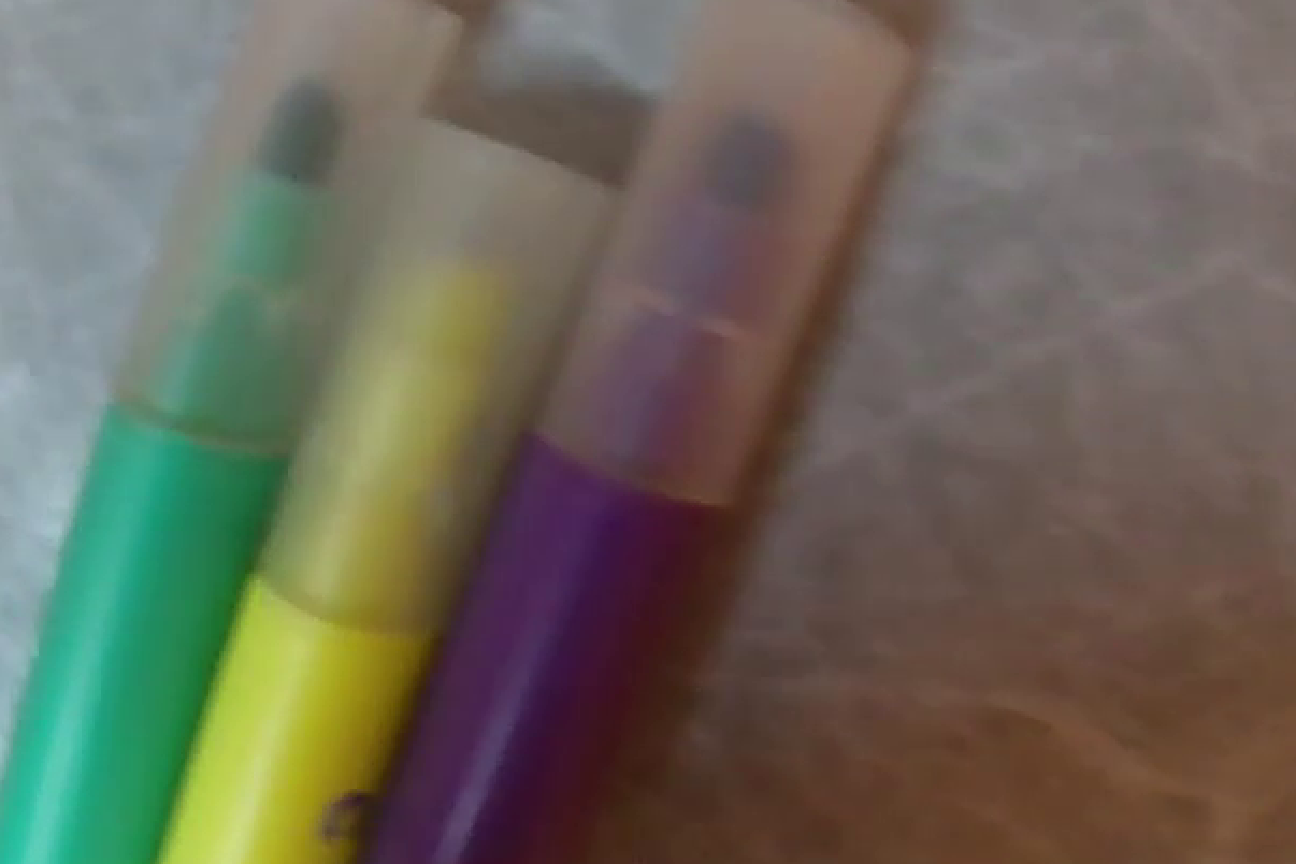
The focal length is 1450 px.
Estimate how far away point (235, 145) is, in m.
0.103
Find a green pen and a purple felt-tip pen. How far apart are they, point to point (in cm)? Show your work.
Green pen: at (338, 67), depth ≈ 10.3 cm
Purple felt-tip pen: at (759, 157), depth ≈ 10.5 cm
Gap in the image plane ≈ 3.2 cm
Depth gap = 10.5 - 10.3 = 0.2 cm
Straight-line distance = √(gap in the image plane² + depth gap²) = √(3.2² + 0.2²) = 3.2 cm
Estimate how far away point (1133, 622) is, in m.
0.106
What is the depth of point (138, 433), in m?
0.102
